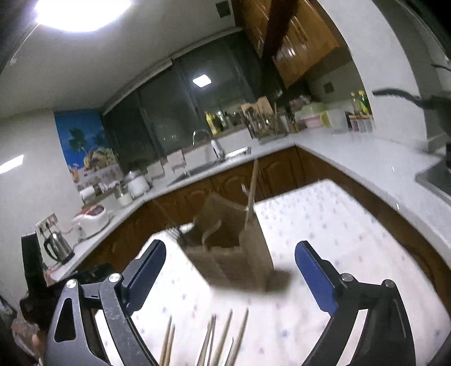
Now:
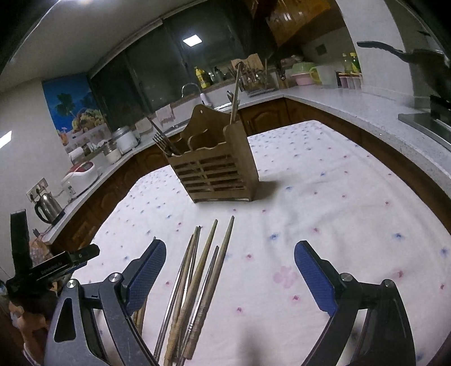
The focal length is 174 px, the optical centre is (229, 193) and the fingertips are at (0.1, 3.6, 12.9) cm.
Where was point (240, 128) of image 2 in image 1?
[256, 229]
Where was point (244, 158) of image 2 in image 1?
[258, 257]
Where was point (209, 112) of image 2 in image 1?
[224, 204]
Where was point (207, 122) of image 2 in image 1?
[222, 212]
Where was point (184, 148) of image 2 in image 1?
[198, 241]
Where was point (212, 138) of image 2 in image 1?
[227, 231]
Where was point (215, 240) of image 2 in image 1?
[230, 332]
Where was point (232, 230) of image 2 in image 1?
[247, 324]
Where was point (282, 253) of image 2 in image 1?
[291, 350]
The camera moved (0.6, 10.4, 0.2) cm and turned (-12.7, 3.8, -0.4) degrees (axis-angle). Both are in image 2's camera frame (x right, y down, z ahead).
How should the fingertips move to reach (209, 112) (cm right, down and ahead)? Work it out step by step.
Same point in image 1: (224, 204)
Lens distortion: too large to triangulate
Depth by eye ≈ 29.7 cm
Right of the camera ≈ -3.7 cm
Down from the camera ≈ -15.1 cm
Offset = (right, down, depth) − fingertips = (-3.7, -15.1, 29.7) − (0.1, 3.6, 12.9) = (-3.8, -18.7, 16.8) cm
Is that point where the fingertips would close? no
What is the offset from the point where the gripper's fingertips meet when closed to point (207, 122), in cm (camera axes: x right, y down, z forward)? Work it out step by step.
Same point in image 1: (222, 212)
Lens distortion: too large to triangulate
Depth by eye ≈ 31.0 cm
Right of the camera ≈ -4.1 cm
Down from the camera ≈ -13.6 cm
Offset = (right, down, depth) − fingertips = (-4.1, -13.6, 31.0) − (0.1, 3.6, 12.9) = (-4.2, -17.2, 18.1) cm
Is that point where the fingertips would close? no
